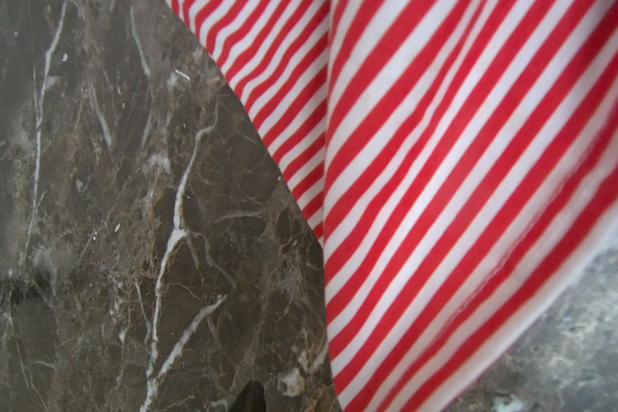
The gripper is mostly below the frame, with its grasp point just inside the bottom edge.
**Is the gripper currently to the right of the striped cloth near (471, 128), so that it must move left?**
No.

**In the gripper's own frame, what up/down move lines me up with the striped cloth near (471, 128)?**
7.7 cm up.

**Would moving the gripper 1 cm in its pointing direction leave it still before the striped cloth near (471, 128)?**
Yes.

